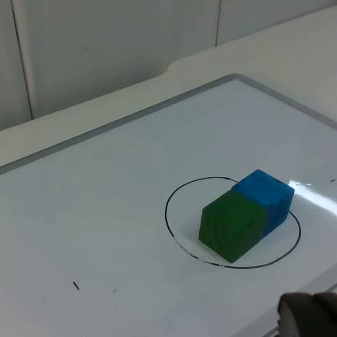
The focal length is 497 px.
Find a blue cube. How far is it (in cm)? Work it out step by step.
Location: (267, 195)
Opposite edges: (251, 173), (284, 219)
Span in pixels = sqrt((284 - 251)**2 + (219 - 173)**2) = 57 px
Real span ~ 6.3 cm
Distance = focal length * real span / span in pixels = 497 * 6.3 / 57 = 54.9 cm
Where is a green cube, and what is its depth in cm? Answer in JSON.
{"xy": [230, 226], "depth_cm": 50.1}
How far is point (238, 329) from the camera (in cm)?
46.3
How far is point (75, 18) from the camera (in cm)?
74.7
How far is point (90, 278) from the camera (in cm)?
51.5
